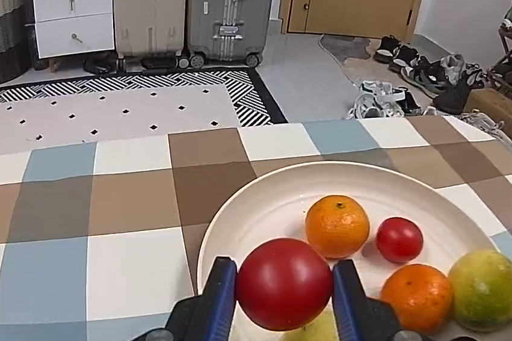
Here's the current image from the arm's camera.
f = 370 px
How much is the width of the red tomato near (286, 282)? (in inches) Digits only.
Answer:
1.2
